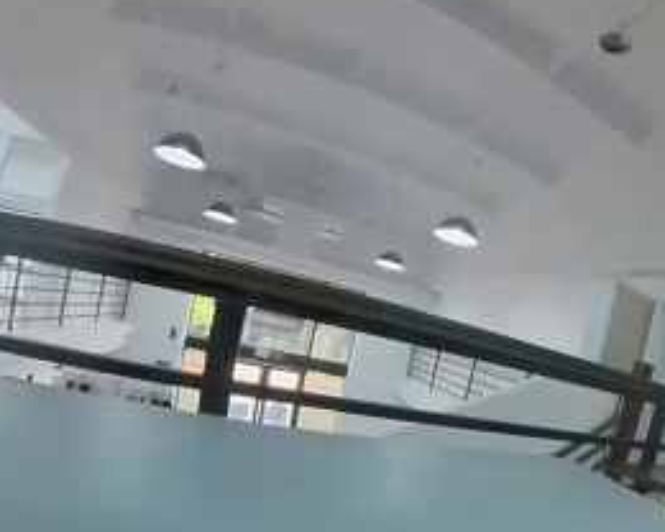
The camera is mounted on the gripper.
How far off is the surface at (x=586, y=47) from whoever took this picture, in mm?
Looks like 2745 millimetres.
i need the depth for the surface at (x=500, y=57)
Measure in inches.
Maybe 133.3 inches.
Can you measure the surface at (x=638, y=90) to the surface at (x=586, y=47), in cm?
My estimate is 66.2 centimetres.
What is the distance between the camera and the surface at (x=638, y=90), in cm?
It's about 279.8 centimetres away.
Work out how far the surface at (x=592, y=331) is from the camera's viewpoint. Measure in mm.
The surface at (x=592, y=331) sits about 3688 millimetres away.
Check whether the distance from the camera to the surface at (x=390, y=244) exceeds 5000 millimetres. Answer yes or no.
Yes
